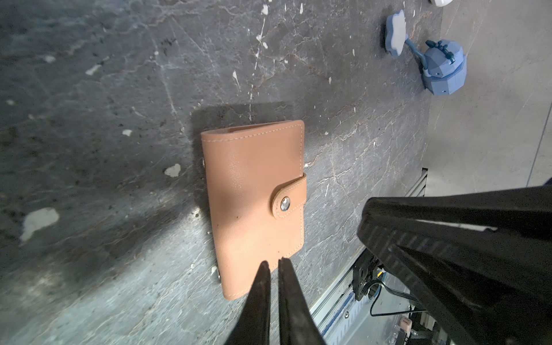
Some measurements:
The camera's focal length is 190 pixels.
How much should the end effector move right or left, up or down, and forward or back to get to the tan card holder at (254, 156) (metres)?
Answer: left 0.012 metres, up 0.039 metres, forward 0.045 metres
